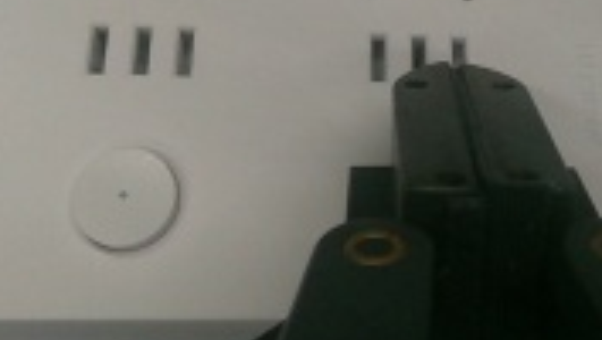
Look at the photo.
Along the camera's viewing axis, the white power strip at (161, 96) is 4.3 inches out.
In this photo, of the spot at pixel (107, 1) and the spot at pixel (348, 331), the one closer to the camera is the spot at pixel (348, 331).
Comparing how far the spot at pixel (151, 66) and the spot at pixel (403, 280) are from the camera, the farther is the spot at pixel (151, 66).
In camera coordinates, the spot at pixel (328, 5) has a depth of 4.5 inches.
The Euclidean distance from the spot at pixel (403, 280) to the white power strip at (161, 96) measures 2.2 inches.
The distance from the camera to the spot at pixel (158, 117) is 4.3 inches.
